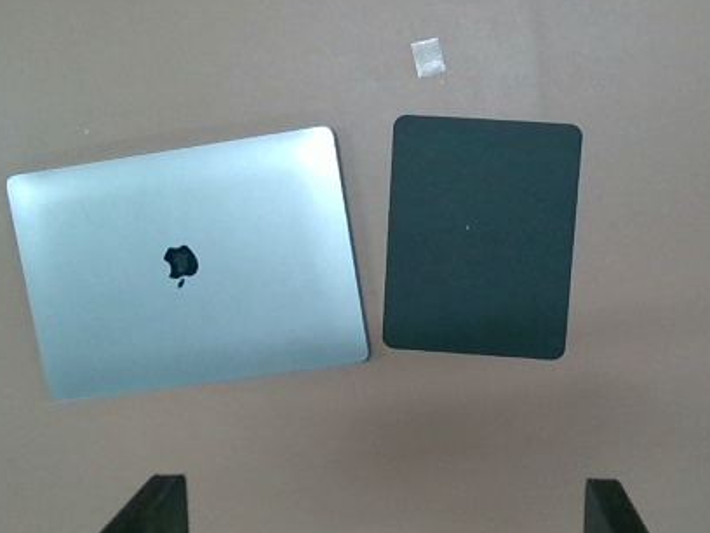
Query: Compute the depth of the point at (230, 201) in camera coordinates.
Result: Close to 60.4 cm.
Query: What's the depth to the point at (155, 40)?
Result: Depth: 60.6 cm.
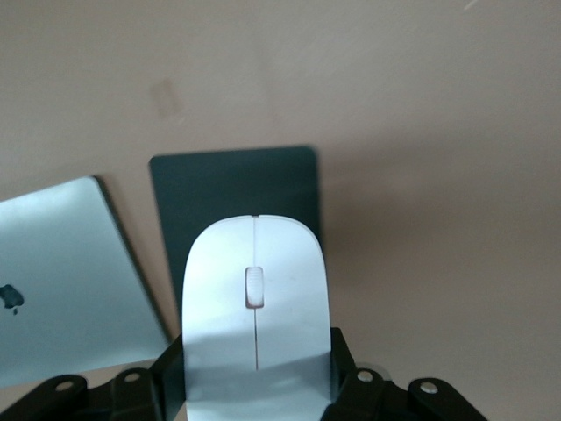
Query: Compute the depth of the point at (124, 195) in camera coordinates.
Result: Close to 33.4 cm.
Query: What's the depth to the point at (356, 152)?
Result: Depth: 29.8 cm.
